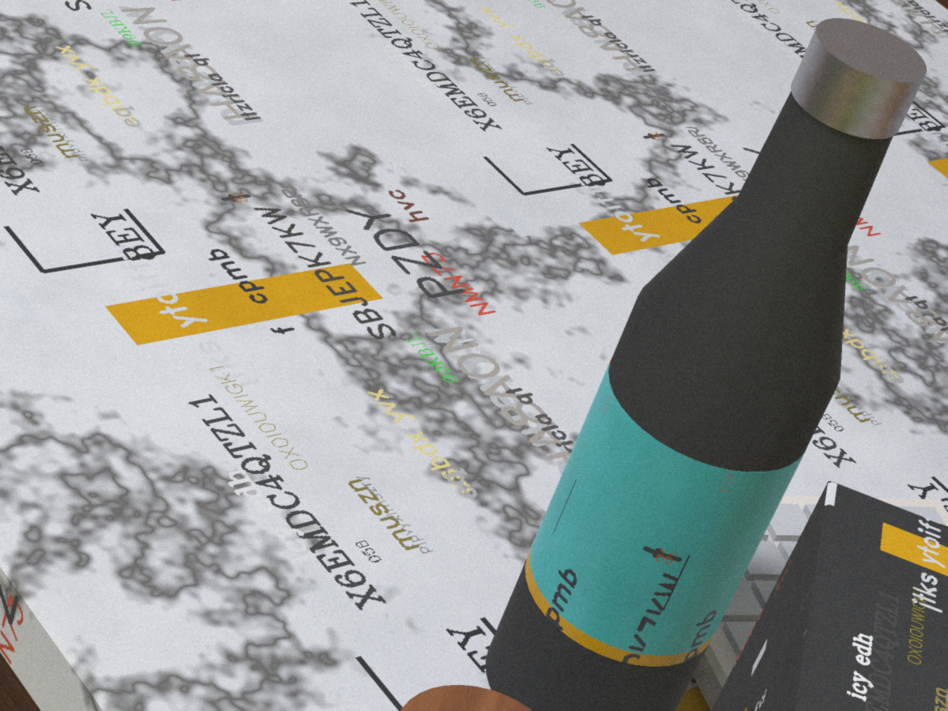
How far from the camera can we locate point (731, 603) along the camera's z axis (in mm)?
736

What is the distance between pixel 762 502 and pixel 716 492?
0.02m

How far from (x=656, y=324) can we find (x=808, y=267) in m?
0.04

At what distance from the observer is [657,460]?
0.62 m

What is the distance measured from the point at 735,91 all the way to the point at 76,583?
498 mm

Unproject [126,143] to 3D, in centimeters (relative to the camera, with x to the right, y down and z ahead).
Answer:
(-13.3, -8.1, 87.7)

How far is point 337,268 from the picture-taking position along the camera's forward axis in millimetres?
852

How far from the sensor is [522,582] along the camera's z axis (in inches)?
26.82

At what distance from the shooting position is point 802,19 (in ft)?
3.80

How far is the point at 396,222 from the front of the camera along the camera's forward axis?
890 mm

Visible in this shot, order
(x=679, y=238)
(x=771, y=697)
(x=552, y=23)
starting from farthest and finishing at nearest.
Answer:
(x=552, y=23), (x=679, y=238), (x=771, y=697)

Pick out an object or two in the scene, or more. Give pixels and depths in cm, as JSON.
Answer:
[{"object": "bottle", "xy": [706, 404], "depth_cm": 61.0}]

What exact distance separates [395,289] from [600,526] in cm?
23.1

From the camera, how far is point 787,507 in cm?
78.8

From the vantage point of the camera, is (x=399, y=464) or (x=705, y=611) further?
(x=399, y=464)

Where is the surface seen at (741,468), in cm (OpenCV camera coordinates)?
(7.2, 3.1, 62.1)

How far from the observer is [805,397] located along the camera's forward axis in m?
0.61

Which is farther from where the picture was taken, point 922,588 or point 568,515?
point 568,515
